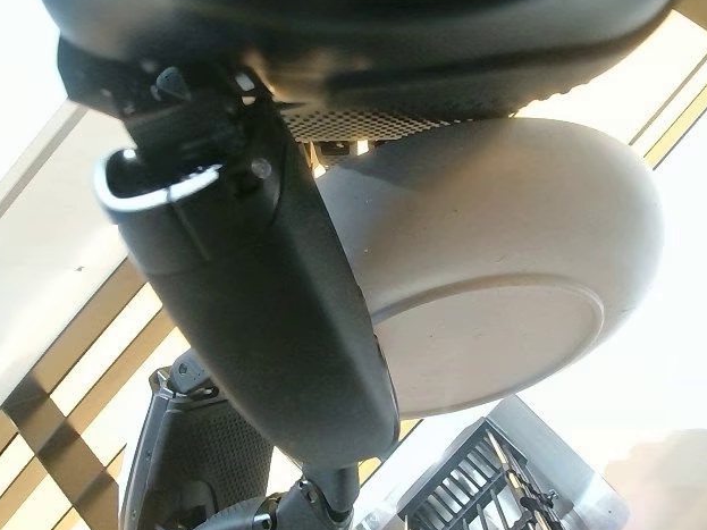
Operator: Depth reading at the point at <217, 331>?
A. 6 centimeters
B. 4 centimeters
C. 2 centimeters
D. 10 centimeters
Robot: A.
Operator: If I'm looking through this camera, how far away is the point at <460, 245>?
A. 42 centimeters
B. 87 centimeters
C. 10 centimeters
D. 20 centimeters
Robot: C.
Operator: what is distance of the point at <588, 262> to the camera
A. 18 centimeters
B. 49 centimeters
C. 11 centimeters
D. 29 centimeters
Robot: C.
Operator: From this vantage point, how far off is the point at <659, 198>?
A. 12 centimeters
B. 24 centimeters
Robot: A.
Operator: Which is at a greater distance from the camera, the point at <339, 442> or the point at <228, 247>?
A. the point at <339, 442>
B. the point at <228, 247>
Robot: A.
